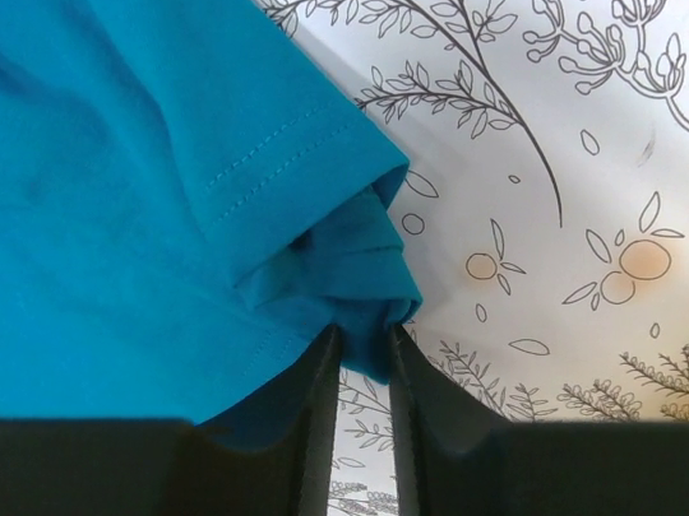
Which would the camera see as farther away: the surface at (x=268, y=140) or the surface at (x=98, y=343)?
the surface at (x=98, y=343)

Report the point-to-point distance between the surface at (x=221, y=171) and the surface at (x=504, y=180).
71 mm

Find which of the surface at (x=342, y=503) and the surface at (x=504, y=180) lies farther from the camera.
the surface at (x=342, y=503)

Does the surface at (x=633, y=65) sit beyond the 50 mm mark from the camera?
yes

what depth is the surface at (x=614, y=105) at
116 mm

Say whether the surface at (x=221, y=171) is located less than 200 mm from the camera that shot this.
yes

